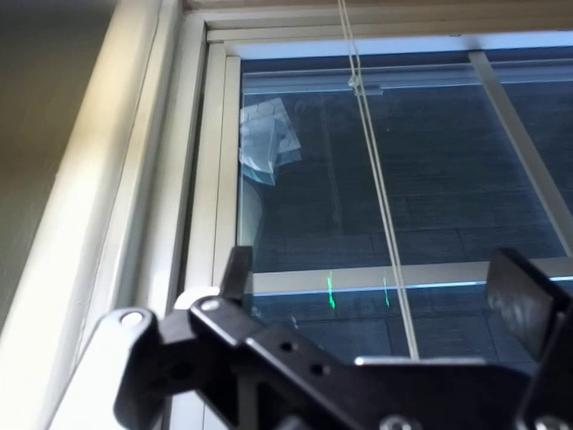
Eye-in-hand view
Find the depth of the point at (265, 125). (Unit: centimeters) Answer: 40 cm
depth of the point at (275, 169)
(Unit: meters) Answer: 0.37 m
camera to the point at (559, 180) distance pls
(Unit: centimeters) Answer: 37 cm
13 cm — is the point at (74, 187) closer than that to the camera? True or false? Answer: false
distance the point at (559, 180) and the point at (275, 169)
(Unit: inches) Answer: 9 in
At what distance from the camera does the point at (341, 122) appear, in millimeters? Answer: 411 mm
